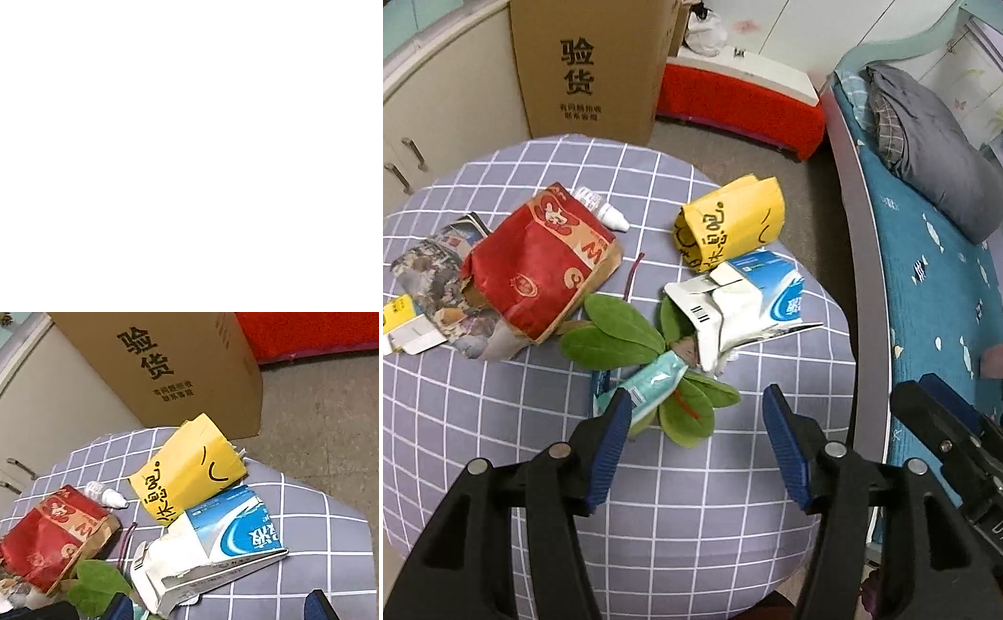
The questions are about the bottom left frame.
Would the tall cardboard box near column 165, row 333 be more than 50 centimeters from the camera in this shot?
yes

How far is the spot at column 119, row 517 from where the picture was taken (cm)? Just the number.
34.4

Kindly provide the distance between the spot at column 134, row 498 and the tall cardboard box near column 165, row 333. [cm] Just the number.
73.9

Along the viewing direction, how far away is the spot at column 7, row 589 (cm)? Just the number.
29.2

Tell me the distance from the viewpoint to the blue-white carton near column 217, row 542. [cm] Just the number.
23.8

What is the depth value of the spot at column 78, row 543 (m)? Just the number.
0.298

